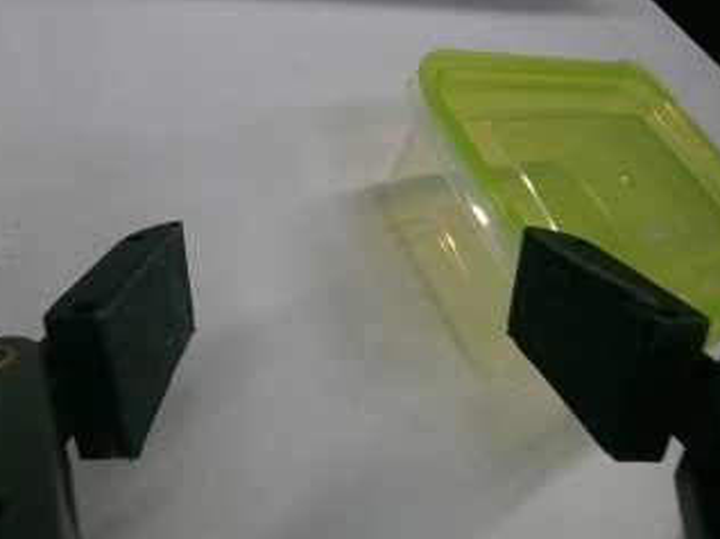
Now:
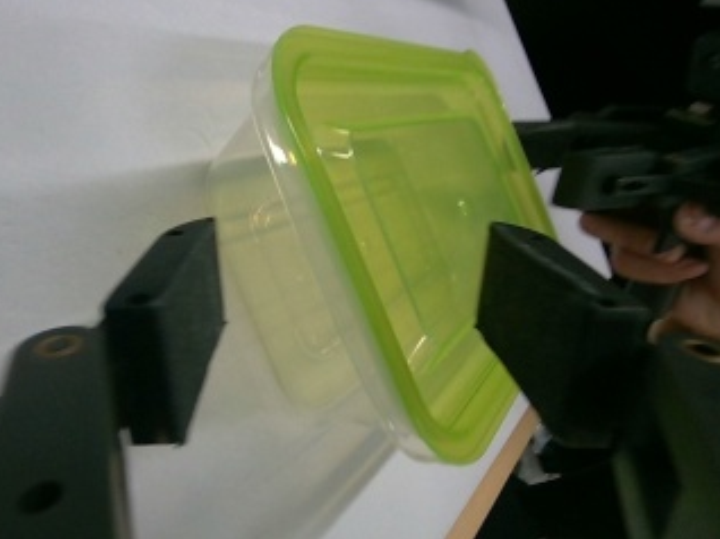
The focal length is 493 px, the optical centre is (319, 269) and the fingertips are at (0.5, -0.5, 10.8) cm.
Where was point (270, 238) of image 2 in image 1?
[446, 236]
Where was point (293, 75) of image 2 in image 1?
[437, 86]
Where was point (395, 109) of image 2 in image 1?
[547, 110]
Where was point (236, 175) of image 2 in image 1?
[412, 189]
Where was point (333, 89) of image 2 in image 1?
[480, 96]
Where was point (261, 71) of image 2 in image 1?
[409, 87]
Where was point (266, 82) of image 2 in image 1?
[416, 95]
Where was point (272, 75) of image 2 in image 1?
[421, 89]
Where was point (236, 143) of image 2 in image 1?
[403, 161]
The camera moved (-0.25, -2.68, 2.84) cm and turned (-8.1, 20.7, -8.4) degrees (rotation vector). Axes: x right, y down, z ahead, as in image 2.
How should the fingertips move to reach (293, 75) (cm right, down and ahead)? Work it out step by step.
Same point in image 1: (437, 86)
Lens distortion: small
Without the rotation = (437, 86) rotated by (8.1, -20.7, 8.4) degrees = (290, 16)
Shift in y = 16 - 75 = -59 px
Pixels from centre = 16 - 269 = -253 px
Depth = (focal length * move down - pixels from centre * move ahead) / shift = (493 * (-2.68) - (-253) * 2.84) / (-59) = (-1321.24 - (-718.52)) / (-59) = -602.72 / (-59) = 10.2 cm
Right of the camera = (x - centre x) * depth / focal length = (293 - 319) * 10.2 / 493 = -0.5 cm
Down from the camera = (y - centre y) * depth / focal length = (75 - 269) * 10.2 / 493 = -4.0 cm
From the fingertips = (right, down, depth) - fingertips = (-0.5, -4.0, 10.2) - (0.5, -0.5, 10.8) = (-1.0, -3.5, -0.6) cm
Would the fingertips close on that exact spot? no
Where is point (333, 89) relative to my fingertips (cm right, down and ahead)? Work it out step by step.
Same point in image 1: (480, 96)
Lens distortion: small
Without the rotation = (480, 96) rotated by (8.1, -20.7, 8.4) degrees = (329, 39)
Shift in y = 39 - 89 = -50 px
Pixels from centre = 39 - 269 = -230 px
Depth = (focal length * move down - pixels from centre * move ahead) / shift = (493 * (-2.68) - (-230) * 2.84) / (-50) = (-1321.24 - (-653.2)) / (-50) = -668.04 / (-50) = 13.4 cm
Right of the camera = (x - centre x) * depth / focal length = (333 - 319) * 13.4 / 493 = 0.4 cm
Down from the camera = (y - centre y) * depth / focal length = (89 - 269) * 13.4 / 493 = -4.9 cm
From the fingertips = (right, down, depth) - fingertips = (0.4, -4.9, 13.4) - (0.5, -0.5, 10.8) = (-0.1, -4.4, 2.6) cm
Would the fingertips close on that exact spot? no
